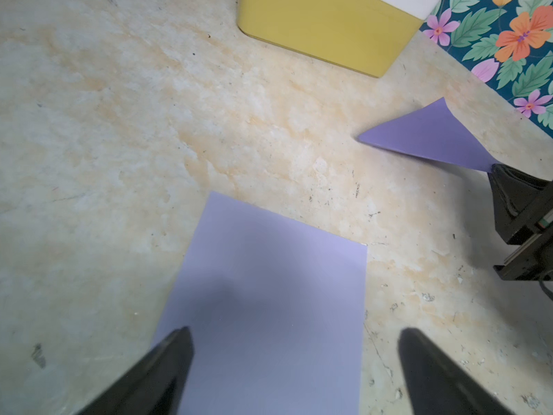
L/R offset to the square paper seen at (266, 305) from the tips (millimetres)? Use signs: + is right.
-24
What advance is still needed to bring the fingertips level with the square paper seen at (266, 305) (millimetres)?
58
